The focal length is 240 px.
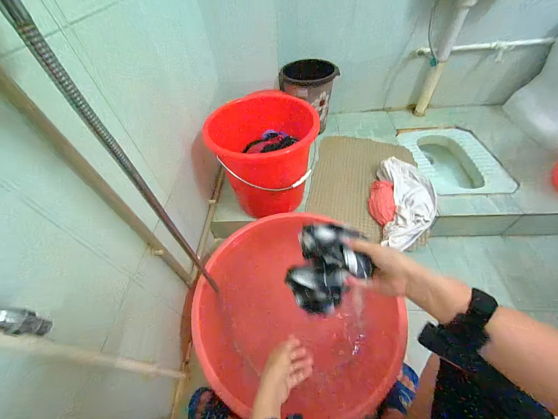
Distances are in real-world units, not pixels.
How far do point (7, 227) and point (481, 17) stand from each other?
1.666 meters

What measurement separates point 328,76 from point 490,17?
731 millimetres

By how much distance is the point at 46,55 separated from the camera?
0.629 ft

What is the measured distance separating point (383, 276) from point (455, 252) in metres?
0.751

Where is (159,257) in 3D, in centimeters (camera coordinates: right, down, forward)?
(-31.0, 12.4, 61.1)

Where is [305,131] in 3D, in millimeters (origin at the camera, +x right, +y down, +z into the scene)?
(88, -259, 781)

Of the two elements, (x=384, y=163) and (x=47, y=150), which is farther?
(x=384, y=163)

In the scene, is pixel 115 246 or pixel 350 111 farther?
pixel 350 111

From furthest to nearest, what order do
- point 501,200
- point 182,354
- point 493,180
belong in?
point 493,180, point 501,200, point 182,354

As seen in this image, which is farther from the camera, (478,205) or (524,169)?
(524,169)

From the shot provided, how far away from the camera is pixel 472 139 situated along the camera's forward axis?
1.097 metres

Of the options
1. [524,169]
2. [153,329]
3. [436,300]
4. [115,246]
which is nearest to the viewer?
[436,300]

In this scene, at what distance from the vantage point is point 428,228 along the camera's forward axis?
0.829 meters

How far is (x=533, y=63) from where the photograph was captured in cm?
110.0

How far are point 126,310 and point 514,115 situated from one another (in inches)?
74.58

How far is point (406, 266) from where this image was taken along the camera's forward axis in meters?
0.327

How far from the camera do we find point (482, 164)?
1.023 m

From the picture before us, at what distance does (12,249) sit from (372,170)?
108.8 cm

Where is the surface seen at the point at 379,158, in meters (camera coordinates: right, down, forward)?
(0.459, -0.233, 1.082)

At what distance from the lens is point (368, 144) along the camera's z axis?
114.3 centimetres

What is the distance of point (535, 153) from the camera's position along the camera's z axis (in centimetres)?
111.0

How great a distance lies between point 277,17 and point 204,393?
1.424 metres

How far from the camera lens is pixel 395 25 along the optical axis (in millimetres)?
1076
